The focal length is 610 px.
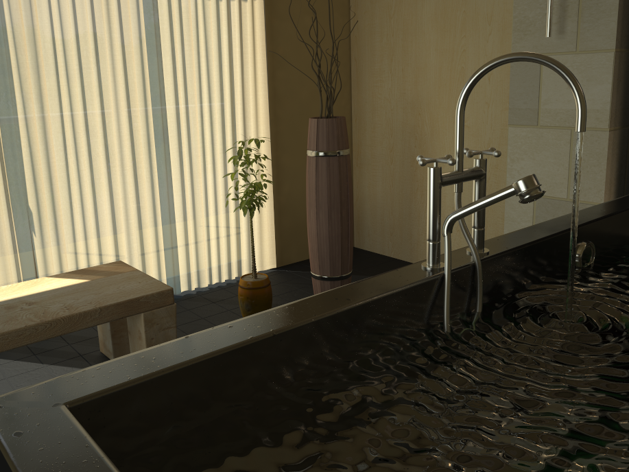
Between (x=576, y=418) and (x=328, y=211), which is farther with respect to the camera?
(x=328, y=211)

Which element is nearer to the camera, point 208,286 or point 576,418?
point 576,418

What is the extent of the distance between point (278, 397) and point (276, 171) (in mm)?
2768

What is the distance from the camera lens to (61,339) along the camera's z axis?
2890mm

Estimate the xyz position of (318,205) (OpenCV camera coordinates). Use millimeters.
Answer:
(20, -153, 3037)

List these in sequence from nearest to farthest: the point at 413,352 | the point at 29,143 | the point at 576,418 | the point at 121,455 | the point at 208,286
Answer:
1. the point at 121,455
2. the point at 576,418
3. the point at 413,352
4. the point at 29,143
5. the point at 208,286

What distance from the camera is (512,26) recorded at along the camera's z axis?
106 inches

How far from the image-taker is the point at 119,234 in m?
3.11

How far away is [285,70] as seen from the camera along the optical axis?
143 inches

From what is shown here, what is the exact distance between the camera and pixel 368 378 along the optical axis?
3.66 feet

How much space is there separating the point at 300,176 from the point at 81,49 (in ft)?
5.04

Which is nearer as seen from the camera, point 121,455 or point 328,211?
point 121,455

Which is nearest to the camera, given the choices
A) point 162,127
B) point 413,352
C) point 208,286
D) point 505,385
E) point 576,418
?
point 576,418

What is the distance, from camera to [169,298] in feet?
7.69

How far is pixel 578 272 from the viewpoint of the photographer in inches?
65.2

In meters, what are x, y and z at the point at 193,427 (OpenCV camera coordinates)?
(-0.19, 0.30, 0.97)

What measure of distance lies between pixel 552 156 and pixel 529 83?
337mm

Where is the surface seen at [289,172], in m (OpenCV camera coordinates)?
(-0.16, -0.40, 3.80)

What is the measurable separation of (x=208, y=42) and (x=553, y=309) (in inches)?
96.5

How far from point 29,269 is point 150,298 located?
930mm

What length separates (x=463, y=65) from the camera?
3.31m

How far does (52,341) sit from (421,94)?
2400 mm

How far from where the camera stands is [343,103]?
3.99 m
